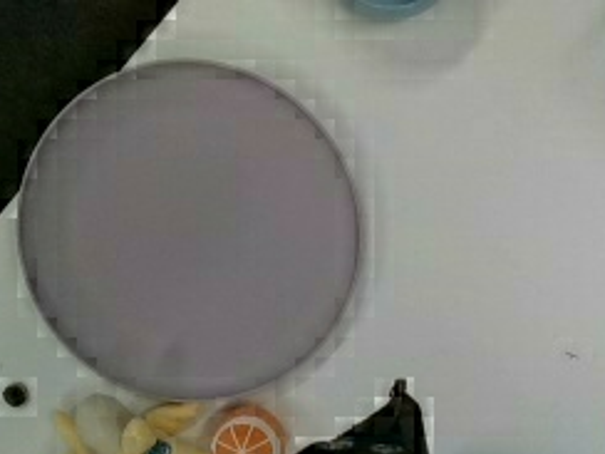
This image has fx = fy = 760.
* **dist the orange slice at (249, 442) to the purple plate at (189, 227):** 16 cm
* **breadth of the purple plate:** 23 cm
